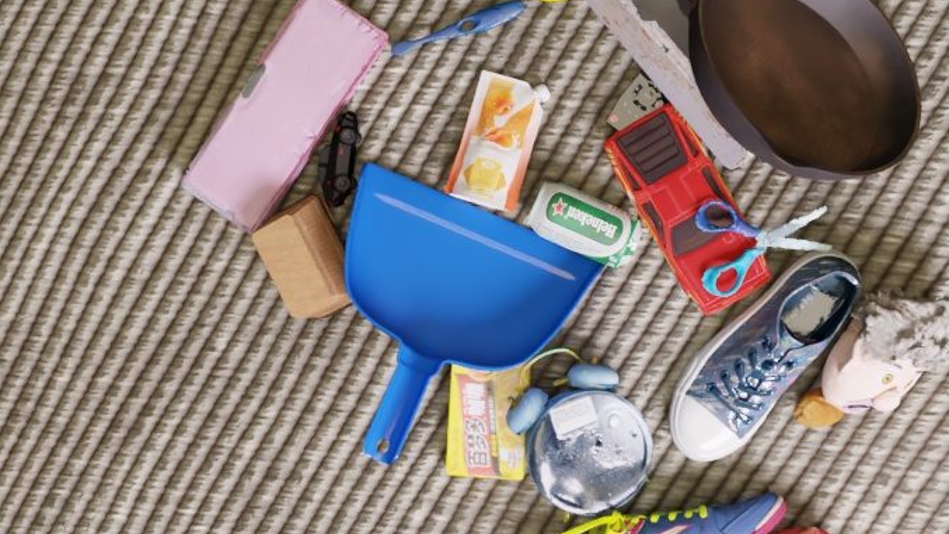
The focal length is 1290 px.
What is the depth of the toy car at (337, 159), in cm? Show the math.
Opposite edges: (346, 110), (333, 208)
Actual size across the line of sight ≈ 9.3 cm
Size in the image = √((346 − 333)² + (208 − 110)²) = 99 px
Depth = focal length × actual size ÷ size in the image = 1290 × 9.3 ÷ 99 = 121.2 cm
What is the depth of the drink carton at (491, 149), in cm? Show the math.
Opposite edges: (516, 78), (478, 205)
Actual size across the line of sight ≈ 12.3 cm
Size in the image = √((516 − 478)² + (205 − 78)²) = 133 px
Depth = focal length × actual size ÷ size in the image = 1290 × 12.3 ÷ 133 = 119.3 cm
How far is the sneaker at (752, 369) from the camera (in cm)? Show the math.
Opposite edges: (843, 255), (679, 450)
Actual size across the line of sight ≈ 23.1 cm
Size in the image = √((843 − 679)² + (450 − 255)²) = 255 px
Depth = focal length × actual size ÷ size in the image = 1290 × 23.1 ÷ 255 = 116.9 cm
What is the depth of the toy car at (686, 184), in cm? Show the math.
Opposite edges: (637, 118), (741, 300)
Actual size across the line of sight ≈ 19.2 cm
Size in the image = √((741 − 637)² + (300 − 118)²) = 210 px
Depth = focal length × actual size ÷ size in the image = 1290 × 19.2 ÷ 210 = 117.9 cm
